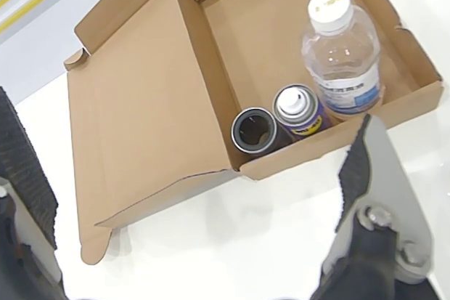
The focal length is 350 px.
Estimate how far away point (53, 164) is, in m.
0.61
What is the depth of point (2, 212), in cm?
8.2
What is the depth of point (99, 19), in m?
0.56
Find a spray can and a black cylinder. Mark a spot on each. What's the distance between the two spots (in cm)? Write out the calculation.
Spray can: at (295, 106), depth: about 32.3 cm
Black cylinder: at (254, 132), depth: about 37.9 cm
Gap in the image plane: about 4.1 cm
Depth gap = 37.9 - 32.3 = 5.6 cm
Total distance = sqrt(gap in the image plane^2 + depth gap^2) = sqrt(4.1^2 + 5.6^2) = 6.9 cm
